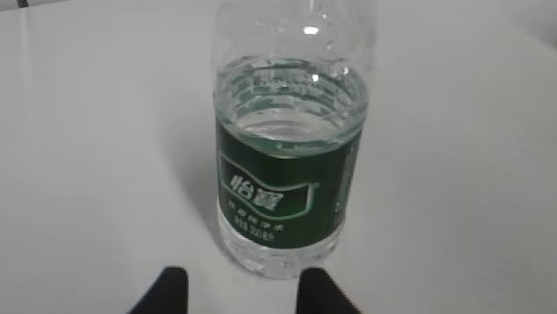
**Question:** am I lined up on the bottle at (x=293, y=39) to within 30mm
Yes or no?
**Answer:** no

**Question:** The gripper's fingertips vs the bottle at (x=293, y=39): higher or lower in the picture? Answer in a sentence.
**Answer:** The gripper's fingertips are lower in the picture.

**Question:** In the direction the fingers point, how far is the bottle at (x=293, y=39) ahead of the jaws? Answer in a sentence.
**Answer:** In the pointing direction, the distance still to close between the jaws and the bottle at (x=293, y=39) is 30.4cm.

